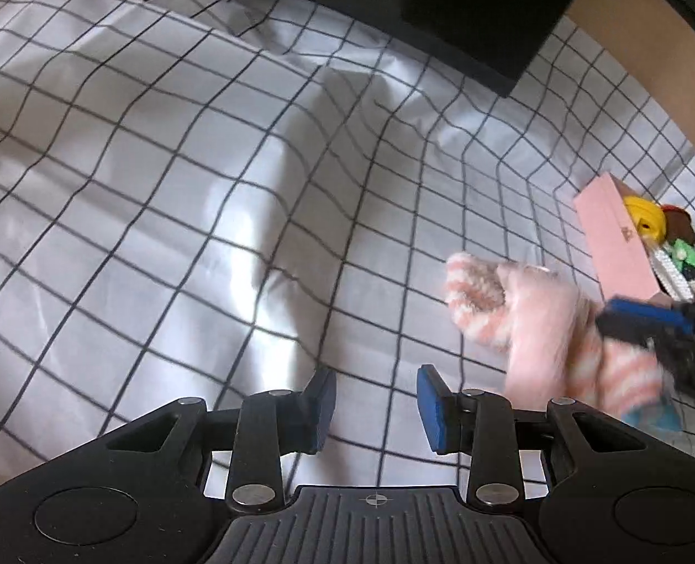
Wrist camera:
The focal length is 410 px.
Operator: Find a checked bed sheet and give the pixel. Answer in JSON.
Robot: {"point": [153, 159]}
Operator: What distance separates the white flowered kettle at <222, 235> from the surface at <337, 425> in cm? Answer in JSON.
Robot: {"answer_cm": null}
Operator: Which is closer: the surface at <270, 219>, the surface at <83, 357>? Answer in JSON.
Robot: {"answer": "surface at <83, 357>"}
